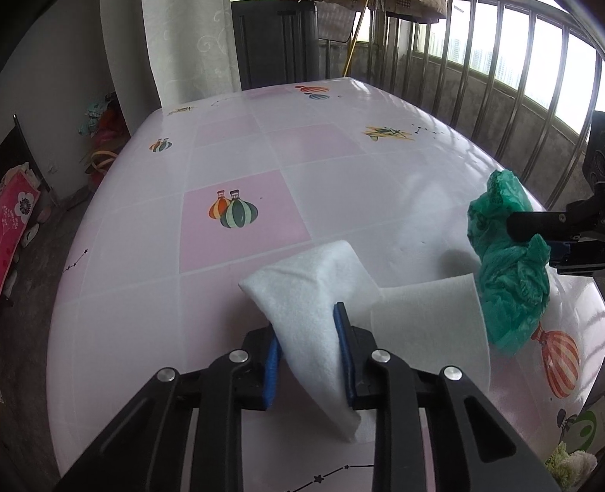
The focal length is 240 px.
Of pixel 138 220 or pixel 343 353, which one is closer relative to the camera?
pixel 343 353

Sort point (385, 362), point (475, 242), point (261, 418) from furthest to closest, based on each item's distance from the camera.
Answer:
point (475, 242), point (261, 418), point (385, 362)

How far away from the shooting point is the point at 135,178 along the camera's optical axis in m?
0.240

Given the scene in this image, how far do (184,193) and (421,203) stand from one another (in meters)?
0.224

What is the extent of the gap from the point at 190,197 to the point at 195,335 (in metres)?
0.135

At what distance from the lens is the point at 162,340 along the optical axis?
118 mm

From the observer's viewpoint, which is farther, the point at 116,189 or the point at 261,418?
the point at 116,189

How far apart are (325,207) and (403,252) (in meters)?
0.071

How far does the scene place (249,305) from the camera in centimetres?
13.7

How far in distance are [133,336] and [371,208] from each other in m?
0.203

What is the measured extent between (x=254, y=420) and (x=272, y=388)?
4.8 centimetres

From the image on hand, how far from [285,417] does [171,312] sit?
0.307ft

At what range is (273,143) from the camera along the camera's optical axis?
0.881 feet

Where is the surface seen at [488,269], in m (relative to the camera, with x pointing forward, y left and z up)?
(0.111, -0.112, -0.013)

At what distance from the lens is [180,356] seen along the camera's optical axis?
4.46 inches

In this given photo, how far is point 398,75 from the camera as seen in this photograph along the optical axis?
44.37 inches

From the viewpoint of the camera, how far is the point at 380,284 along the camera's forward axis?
143mm

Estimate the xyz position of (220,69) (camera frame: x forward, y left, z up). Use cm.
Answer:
(64.3, 29.5, 63.7)

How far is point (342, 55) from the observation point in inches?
48.08

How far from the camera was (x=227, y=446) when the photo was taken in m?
0.041

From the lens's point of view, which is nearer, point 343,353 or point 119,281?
point 343,353

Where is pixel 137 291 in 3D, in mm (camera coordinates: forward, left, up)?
(140, 120, -31)

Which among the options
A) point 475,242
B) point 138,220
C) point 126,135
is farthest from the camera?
point 126,135
